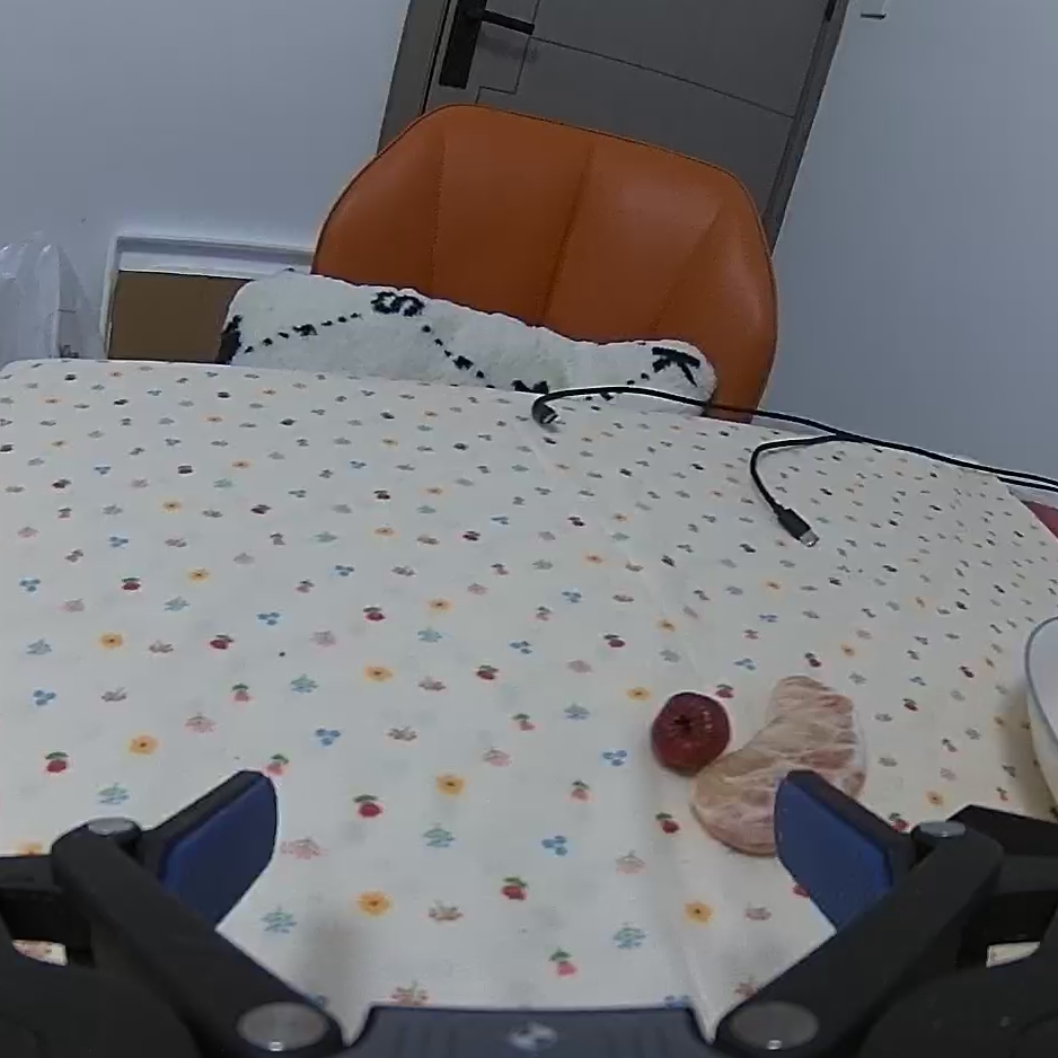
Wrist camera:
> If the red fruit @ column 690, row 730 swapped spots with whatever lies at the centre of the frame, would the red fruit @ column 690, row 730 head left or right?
Left.
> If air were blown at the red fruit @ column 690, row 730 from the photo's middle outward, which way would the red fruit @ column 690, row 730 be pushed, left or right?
Right.
